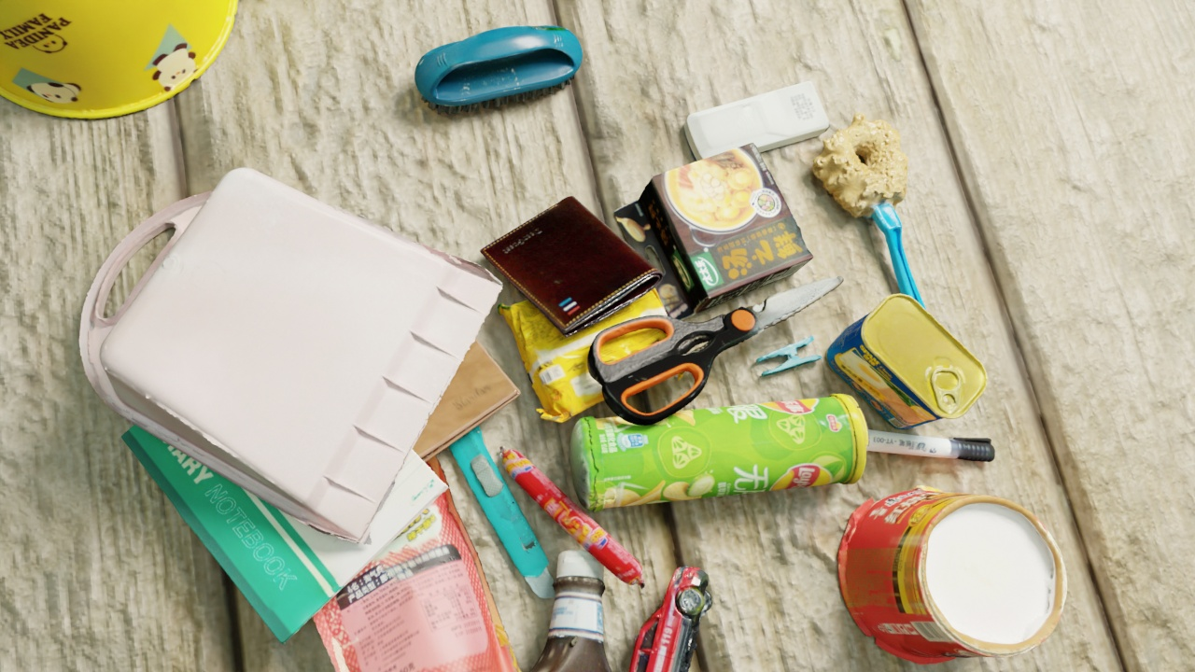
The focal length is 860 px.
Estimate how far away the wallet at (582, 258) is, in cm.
67.7
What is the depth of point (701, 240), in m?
0.689
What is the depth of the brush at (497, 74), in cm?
71.5
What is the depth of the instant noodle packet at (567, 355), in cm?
68.0
